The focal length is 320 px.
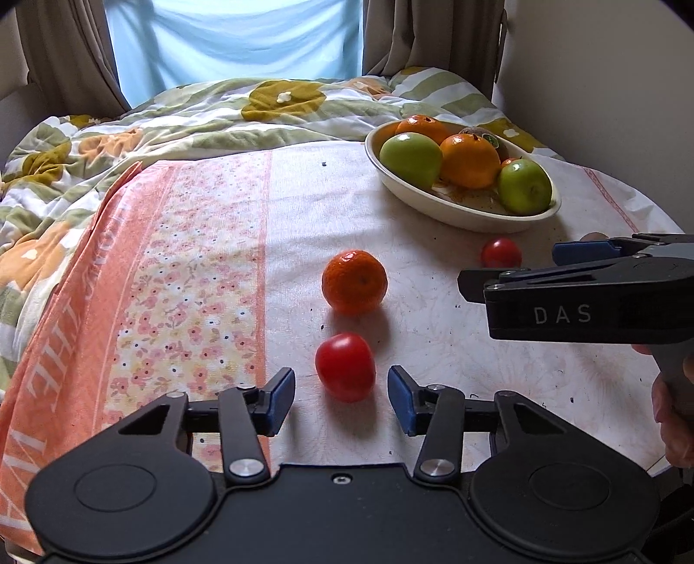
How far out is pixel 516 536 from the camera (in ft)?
0.124

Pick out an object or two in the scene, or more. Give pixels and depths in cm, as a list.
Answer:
- tomato (345,367): 15.4 cm

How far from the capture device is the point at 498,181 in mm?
254

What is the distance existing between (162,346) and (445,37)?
1409 mm

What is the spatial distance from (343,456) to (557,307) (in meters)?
0.118

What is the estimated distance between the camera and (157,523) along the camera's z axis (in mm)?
40

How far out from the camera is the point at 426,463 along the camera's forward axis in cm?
6.3

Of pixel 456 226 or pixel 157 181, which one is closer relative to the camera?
pixel 456 226

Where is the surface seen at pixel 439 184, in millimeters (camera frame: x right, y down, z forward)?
(94, -112, 286)

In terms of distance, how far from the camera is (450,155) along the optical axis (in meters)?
0.257

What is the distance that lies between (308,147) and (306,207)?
0.120 metres

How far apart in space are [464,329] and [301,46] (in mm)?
1492

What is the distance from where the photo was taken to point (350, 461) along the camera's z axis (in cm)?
14.6

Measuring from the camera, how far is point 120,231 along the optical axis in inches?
9.87

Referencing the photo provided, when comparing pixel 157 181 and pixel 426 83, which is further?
pixel 426 83

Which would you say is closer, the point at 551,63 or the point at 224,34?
the point at 551,63

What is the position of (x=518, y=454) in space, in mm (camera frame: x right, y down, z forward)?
(41, 35, 61)

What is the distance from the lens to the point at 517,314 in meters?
0.098
